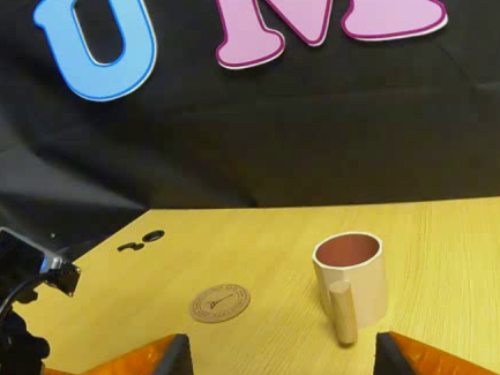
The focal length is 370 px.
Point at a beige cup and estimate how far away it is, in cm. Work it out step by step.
Location: (349, 253)
Edges: (317, 284), (385, 276)
Size in the image = √((385 − 317)² + (284 − 276)²) = 68 px
Real size ≈ 7.1 cm
Depth = focal length × real size ÷ size in the image = 370 × 7.1 ÷ 68 = 38.6 cm
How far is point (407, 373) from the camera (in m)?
0.105
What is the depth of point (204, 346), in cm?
40.1
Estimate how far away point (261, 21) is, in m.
0.503
